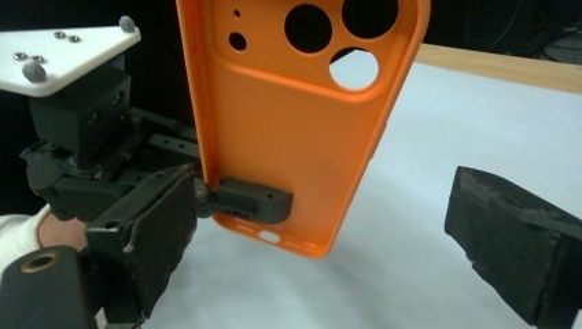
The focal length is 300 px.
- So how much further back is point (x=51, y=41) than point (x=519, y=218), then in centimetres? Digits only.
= 6.3
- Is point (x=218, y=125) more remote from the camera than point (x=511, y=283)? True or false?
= True.
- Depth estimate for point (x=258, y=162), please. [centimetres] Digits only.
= 14.9
